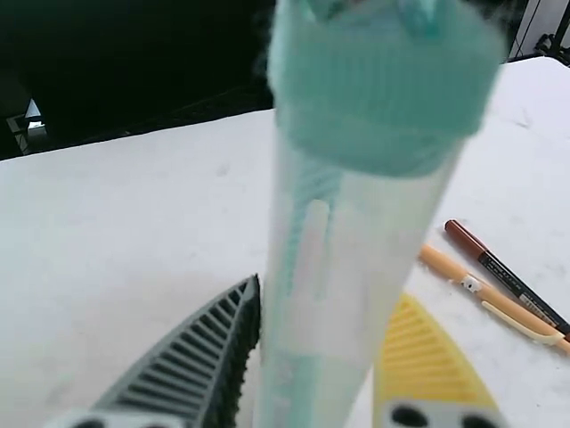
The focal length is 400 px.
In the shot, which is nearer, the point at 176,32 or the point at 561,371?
the point at 561,371

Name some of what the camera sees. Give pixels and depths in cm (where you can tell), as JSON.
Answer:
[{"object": "orange pen", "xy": [481, 293], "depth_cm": 28.5}, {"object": "teal see-through pouch", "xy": [351, 222]}, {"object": "brown pen", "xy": [500, 273], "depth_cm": 30.3}]

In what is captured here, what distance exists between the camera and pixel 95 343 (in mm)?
271

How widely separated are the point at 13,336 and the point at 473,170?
1.400 ft

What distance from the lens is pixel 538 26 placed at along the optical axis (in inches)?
85.19

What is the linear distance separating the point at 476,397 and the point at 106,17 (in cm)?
66.7

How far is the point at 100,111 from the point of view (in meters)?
0.697

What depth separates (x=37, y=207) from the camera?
1.264 ft

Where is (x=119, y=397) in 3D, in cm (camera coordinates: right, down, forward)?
(-3.4, 3.7, 8.3)

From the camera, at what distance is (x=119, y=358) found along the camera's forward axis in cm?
26.2

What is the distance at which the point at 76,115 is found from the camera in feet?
2.287

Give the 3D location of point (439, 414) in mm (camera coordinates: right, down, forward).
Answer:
(30, 38, 77)

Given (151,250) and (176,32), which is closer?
(151,250)

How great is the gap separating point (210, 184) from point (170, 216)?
58 mm

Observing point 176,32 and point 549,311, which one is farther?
point 176,32

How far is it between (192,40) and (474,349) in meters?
0.619

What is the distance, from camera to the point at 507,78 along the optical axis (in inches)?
23.62

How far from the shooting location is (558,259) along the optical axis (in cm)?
32.0
